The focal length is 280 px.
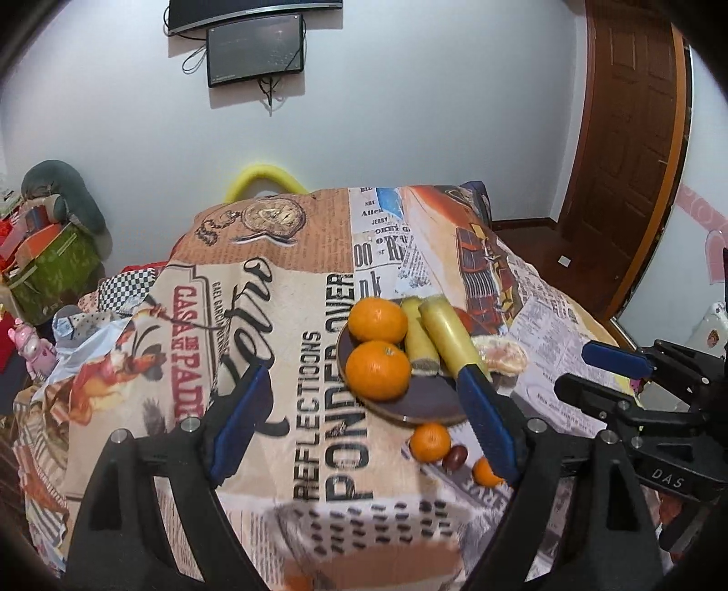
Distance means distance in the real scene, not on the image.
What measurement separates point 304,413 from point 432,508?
0.512 ft

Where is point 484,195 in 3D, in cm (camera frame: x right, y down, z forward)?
(64.2, -52.5, 133.5)

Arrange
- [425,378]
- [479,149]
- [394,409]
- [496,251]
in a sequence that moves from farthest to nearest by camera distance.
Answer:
[479,149]
[496,251]
[425,378]
[394,409]

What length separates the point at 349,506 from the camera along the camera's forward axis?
0.188 metres

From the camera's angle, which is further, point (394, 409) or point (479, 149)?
point (479, 149)

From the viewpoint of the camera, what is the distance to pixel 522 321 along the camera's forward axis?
1.164 feet

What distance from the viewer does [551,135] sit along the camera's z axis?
1.392 metres

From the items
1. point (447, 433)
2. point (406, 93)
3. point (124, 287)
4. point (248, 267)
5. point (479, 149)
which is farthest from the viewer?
point (479, 149)

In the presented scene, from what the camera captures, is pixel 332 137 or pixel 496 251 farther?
pixel 332 137

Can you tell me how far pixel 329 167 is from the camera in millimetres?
1215

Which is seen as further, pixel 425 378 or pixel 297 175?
pixel 297 175

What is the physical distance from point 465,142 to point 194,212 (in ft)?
4.772

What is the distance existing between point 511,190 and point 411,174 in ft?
2.624

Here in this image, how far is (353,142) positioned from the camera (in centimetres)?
116.8

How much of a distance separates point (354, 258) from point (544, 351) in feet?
1.086

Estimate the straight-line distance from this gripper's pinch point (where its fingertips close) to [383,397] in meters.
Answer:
0.133

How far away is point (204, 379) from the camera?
0.274m

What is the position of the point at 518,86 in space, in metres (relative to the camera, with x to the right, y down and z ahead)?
(0.905, -1.218, 1.118)

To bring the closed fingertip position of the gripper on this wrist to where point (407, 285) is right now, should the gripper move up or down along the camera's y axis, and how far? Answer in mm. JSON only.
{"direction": "up", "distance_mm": 47}

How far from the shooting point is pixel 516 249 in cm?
162.9

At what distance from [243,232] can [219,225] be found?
0.057 metres

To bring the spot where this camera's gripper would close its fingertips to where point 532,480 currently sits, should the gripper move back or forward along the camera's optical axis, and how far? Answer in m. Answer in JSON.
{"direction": "back", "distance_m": 0.082}

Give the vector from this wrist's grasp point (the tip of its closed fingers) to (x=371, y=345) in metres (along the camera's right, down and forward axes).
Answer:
(0.007, 0.015, 0.133)

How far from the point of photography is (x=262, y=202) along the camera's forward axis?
1.755 ft

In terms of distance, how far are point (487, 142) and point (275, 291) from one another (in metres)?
1.539

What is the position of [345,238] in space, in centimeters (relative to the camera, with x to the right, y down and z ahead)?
(-3.4, -10.0, 50.6)

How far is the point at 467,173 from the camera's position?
1442 mm
